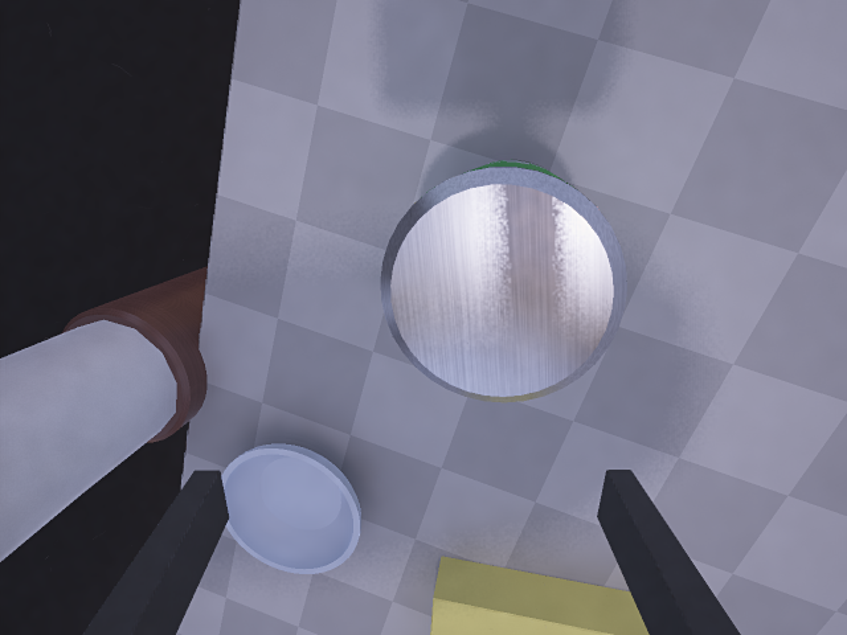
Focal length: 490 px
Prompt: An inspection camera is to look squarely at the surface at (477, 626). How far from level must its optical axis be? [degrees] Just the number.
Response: 90

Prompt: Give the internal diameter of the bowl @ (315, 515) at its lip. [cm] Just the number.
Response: 8

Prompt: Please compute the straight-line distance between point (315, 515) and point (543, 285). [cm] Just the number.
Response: 26

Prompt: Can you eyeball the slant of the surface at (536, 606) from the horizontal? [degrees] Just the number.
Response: 90

